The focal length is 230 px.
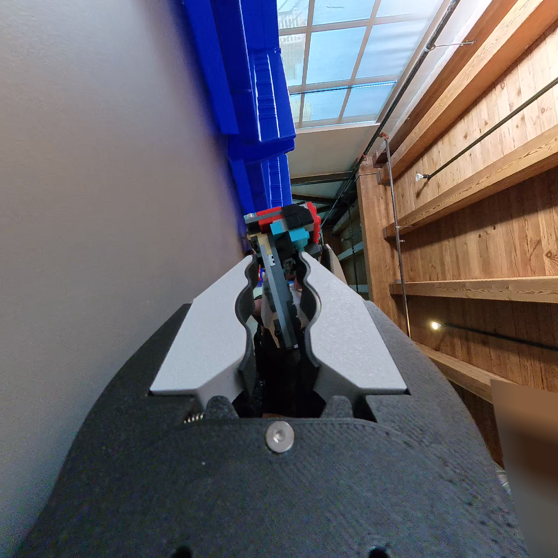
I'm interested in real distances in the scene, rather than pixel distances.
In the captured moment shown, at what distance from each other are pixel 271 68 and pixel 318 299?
49.4 cm

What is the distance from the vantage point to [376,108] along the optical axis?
12.519 ft

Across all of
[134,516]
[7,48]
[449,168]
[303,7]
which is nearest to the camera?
[134,516]

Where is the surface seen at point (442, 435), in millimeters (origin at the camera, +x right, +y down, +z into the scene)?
(38, 36, 54)

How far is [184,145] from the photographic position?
7.31 inches

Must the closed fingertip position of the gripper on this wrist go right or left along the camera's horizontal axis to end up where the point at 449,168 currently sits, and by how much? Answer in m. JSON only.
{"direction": "right", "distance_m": 2.496}

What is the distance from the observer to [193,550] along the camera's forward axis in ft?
0.122

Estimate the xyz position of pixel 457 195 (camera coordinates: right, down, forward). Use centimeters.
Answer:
(222.7, -104.6, 292.0)

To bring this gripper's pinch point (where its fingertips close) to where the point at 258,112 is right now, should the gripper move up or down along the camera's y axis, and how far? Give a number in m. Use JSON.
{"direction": "up", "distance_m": 0.230}

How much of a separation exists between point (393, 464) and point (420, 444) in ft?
0.036

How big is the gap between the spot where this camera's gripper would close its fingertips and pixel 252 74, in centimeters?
40.8

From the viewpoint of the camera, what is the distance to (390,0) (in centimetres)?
237.9

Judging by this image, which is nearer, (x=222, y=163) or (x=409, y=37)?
(x=222, y=163)

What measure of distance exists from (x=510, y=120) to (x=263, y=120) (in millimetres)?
3598

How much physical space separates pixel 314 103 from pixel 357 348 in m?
4.535

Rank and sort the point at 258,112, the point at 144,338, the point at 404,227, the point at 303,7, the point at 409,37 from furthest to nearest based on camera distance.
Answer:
the point at 404,227 → the point at 409,37 → the point at 303,7 → the point at 258,112 → the point at 144,338

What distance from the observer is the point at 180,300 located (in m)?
0.151

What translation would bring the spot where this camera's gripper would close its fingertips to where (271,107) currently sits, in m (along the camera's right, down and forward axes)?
(-0.011, -0.238, 0.195)

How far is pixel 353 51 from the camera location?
288.3 cm

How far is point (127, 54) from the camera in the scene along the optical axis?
0.391ft

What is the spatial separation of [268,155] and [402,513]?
372mm

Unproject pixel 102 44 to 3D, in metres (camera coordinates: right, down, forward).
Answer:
(-0.076, -0.101, 0.101)

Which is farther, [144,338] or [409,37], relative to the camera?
[409,37]

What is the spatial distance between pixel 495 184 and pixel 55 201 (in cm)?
349.7

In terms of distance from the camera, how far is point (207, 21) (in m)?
0.218

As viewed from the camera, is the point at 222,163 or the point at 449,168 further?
the point at 449,168

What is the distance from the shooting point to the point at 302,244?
0.142 meters
